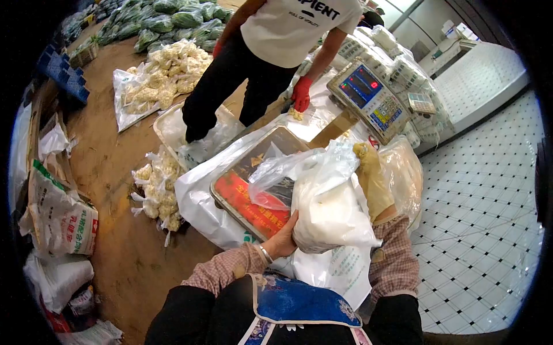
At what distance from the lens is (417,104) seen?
65.8 cm

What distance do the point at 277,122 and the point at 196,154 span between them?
1.709 ft

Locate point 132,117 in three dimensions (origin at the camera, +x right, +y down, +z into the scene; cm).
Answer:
(-122.9, -55.3, 102.6)

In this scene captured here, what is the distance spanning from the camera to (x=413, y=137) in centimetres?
108.6

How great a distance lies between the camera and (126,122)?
101.3 cm

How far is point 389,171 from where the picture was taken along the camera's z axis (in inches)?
25.20

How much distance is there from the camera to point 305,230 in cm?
32.5

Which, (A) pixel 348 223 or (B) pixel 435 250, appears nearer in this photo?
(A) pixel 348 223

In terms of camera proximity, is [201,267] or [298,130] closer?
[201,267]

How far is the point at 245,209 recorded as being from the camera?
45.2 cm

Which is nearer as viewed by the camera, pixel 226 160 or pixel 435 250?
pixel 226 160

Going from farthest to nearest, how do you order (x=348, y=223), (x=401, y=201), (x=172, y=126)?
(x=172, y=126)
(x=401, y=201)
(x=348, y=223)

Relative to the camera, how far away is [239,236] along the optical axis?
504 millimetres

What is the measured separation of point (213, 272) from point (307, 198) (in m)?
0.236

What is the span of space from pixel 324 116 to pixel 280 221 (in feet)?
1.991

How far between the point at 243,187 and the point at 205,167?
0.486 feet

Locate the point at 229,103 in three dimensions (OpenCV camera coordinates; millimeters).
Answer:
(-476, -762, 1523)

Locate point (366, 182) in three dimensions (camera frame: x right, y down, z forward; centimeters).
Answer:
(18.0, 0.0, 33.5)

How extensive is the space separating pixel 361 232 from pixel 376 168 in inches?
5.28

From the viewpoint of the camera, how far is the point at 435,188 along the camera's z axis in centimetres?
94.4

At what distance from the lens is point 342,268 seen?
588mm

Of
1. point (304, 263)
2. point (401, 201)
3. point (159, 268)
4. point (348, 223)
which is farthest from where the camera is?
point (159, 268)

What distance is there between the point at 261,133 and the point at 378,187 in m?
0.446
